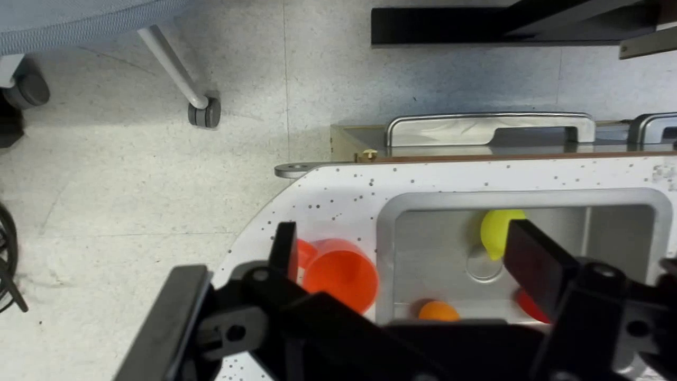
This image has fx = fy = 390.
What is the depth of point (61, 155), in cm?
85.2
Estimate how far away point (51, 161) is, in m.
0.854
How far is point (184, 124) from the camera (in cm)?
84.8
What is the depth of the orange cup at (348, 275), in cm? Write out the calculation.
True size ≈ 5.2 cm
Opposite edges: (311, 259), (377, 287)
Size in pixels = √((377 - 311)² + (287 - 259)²) = 72 px
Depth = focal length × true size / size in pixels = 390 × 5.2 / 72 = 28.2 cm
